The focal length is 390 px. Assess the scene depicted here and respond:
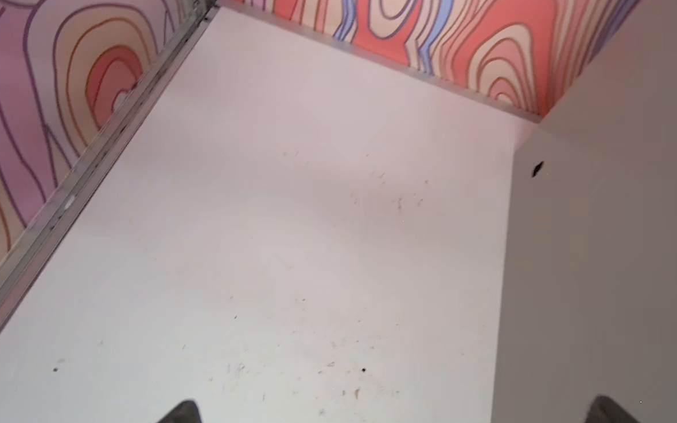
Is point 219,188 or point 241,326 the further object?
point 219,188

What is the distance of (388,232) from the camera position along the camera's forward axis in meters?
0.445

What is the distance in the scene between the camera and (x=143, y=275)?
0.399 metres

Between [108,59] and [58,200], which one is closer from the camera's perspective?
[58,200]

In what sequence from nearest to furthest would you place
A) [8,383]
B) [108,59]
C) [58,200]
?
[8,383]
[58,200]
[108,59]

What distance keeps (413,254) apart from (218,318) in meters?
0.211

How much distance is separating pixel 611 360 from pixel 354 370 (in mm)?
222

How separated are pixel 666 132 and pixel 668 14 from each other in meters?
0.107

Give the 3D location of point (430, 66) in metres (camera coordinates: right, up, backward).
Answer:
(0.146, 0.213, -0.586)

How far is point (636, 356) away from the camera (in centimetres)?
21.8

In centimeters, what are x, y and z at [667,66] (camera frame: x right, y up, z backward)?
(24.9, 10.3, -25.9)

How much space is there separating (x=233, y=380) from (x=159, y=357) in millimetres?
67

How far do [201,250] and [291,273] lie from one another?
0.093 m

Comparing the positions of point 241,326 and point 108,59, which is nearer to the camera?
point 241,326

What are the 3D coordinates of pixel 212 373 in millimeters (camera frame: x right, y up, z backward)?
(-109, -136, -366)

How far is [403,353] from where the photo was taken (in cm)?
38.8

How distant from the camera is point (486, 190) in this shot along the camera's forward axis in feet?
1.604

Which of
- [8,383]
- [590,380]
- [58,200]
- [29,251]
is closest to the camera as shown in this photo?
[590,380]

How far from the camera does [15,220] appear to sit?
1.445ft

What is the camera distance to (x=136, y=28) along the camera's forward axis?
51.8 centimetres

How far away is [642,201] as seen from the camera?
24.8cm

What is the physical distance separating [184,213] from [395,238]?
0.228 m

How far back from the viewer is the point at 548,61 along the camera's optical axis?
0.519 meters
